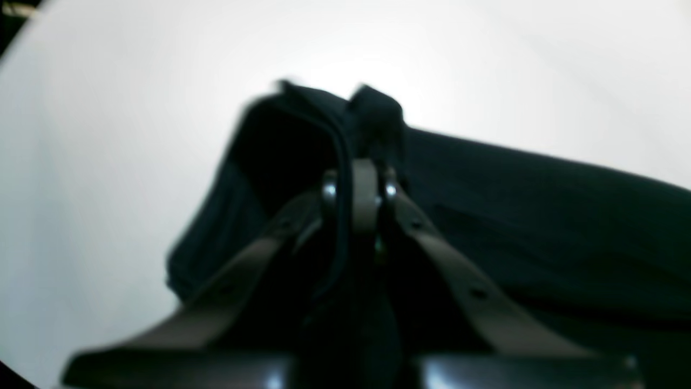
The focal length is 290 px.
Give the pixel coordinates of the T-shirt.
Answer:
(539, 216)

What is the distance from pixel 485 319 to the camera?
0.184ft

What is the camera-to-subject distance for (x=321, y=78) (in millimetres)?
281
